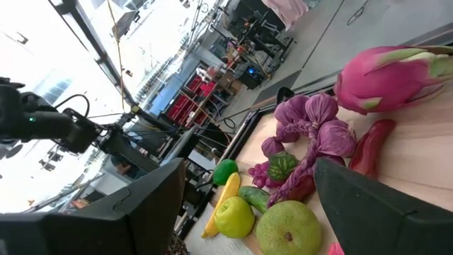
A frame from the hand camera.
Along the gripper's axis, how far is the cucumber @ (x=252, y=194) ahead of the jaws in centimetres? 26.9 cm.
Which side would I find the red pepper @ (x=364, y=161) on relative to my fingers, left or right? Right.
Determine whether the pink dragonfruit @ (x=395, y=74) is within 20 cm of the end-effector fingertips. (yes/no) No.
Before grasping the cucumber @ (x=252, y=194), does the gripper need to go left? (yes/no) No.
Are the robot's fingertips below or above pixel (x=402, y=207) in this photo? Above.
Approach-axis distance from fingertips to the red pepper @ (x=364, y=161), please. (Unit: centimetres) 14.3 cm.
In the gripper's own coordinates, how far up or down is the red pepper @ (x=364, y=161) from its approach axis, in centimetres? Down: 7.7 cm.
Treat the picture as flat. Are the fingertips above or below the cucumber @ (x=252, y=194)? Above.
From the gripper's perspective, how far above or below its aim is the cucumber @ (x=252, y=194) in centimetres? Down: 21.7 cm.
